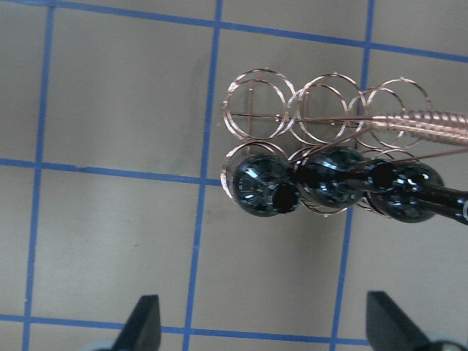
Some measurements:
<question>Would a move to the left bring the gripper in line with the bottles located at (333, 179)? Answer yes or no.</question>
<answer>No</answer>
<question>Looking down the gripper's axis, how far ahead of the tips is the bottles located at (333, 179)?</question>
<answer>20.0 cm</answer>
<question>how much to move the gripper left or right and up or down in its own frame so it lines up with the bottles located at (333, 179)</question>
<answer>9.0 cm to the right; 3.6 cm up</answer>
